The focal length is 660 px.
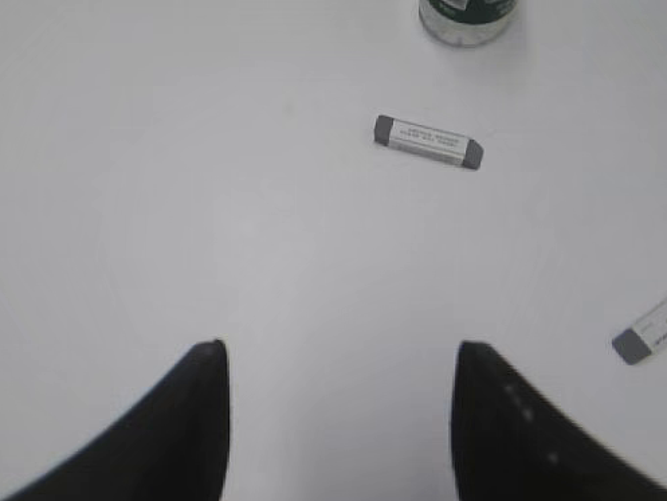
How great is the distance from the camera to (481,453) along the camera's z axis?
0.103 meters

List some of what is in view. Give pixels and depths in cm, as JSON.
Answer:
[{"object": "grey-tipped white eraser", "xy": [427, 140], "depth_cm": 38.3}, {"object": "plain white flat tabletop", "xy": [136, 155], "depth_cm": 38.4}]

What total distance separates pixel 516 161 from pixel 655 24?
0.454ft

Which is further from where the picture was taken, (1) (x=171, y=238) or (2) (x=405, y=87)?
(2) (x=405, y=87)

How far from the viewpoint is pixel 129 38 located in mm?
410

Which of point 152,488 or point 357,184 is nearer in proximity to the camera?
point 152,488

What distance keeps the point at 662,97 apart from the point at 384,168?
0.177 metres

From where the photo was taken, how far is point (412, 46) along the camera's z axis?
412mm

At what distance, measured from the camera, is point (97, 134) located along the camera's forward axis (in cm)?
38.8

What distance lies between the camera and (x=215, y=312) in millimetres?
355

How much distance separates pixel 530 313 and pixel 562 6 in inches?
8.15

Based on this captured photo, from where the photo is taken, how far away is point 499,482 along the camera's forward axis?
0.094 metres

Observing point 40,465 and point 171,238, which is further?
point 171,238

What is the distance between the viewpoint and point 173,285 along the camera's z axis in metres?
0.359

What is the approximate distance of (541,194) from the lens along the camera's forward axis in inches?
14.97

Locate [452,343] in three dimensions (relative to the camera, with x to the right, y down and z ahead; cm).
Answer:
(6.3, 4.8, 35.2)

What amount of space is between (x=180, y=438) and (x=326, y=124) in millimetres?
320

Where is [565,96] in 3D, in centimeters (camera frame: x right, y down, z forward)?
(14.1, -9.4, 40.1)
